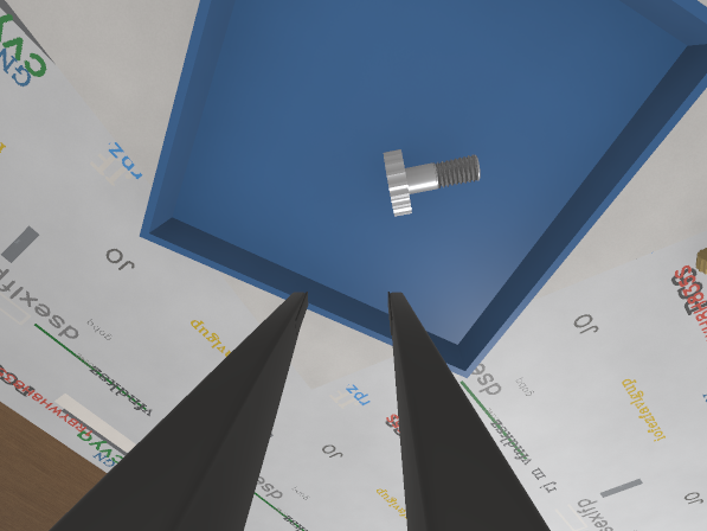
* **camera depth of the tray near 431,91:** 0.17 m.
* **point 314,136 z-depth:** 0.18 m.
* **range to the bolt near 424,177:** 0.17 m.
